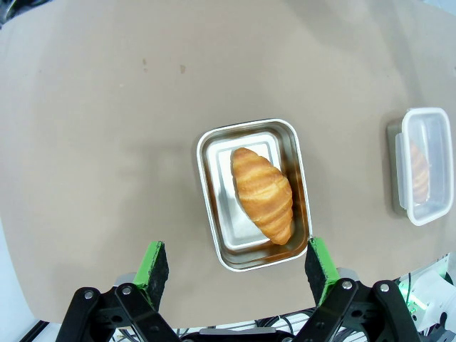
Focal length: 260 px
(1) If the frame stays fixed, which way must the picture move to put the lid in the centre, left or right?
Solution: Left
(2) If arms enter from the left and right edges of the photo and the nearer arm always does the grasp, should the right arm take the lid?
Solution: Yes
